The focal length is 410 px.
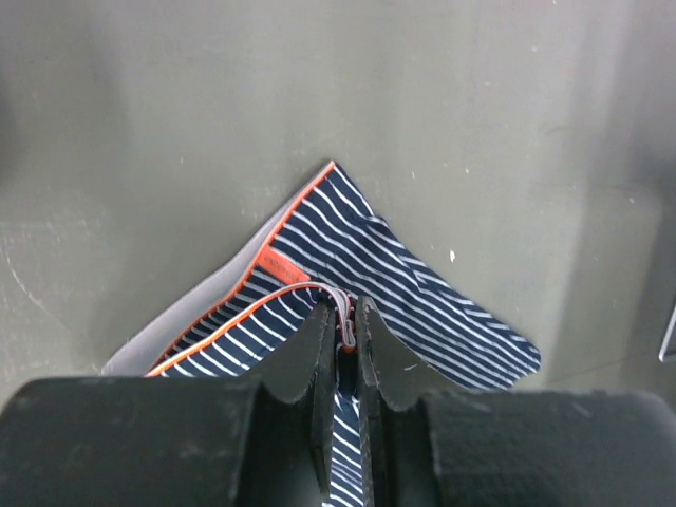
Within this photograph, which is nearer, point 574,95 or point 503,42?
point 503,42

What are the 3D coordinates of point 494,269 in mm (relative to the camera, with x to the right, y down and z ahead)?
(100, 10, 273)

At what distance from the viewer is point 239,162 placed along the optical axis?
18.8 centimetres

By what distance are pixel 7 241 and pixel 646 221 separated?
41.3 centimetres

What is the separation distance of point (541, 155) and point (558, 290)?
105 millimetres

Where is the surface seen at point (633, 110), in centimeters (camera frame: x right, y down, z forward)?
(20.4, -10.1, 28.8)

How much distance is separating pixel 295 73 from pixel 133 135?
75 millimetres

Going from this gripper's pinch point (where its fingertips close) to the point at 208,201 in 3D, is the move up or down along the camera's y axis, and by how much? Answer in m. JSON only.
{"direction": "up", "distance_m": 0.043}

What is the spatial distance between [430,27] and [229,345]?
0.189m

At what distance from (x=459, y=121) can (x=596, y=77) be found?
0.112 meters

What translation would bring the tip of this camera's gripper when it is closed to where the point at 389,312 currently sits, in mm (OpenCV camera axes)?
(26, 15, 94)

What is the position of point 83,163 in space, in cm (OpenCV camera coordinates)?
(-10.4, -3.7, 16.4)

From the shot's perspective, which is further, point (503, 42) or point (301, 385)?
point (503, 42)

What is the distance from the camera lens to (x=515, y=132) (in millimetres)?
250

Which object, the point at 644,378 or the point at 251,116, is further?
the point at 644,378

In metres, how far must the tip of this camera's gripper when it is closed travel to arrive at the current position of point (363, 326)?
0.029

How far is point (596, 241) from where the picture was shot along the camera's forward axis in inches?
12.15

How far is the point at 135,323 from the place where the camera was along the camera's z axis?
189 millimetres

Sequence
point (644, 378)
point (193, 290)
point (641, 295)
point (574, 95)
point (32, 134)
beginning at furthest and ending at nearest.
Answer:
point (644, 378)
point (641, 295)
point (574, 95)
point (193, 290)
point (32, 134)

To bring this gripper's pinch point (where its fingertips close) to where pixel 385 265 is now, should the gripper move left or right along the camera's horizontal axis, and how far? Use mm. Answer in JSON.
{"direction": "right", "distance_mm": 22}

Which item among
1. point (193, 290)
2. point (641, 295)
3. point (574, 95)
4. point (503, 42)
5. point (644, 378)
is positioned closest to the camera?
point (193, 290)

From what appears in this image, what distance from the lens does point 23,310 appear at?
16.9 cm

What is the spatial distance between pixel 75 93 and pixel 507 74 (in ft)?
0.711

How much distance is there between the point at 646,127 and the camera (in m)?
0.298

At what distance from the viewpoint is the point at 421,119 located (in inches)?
8.68

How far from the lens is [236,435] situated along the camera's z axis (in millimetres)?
40

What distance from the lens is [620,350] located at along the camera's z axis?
0.363 m
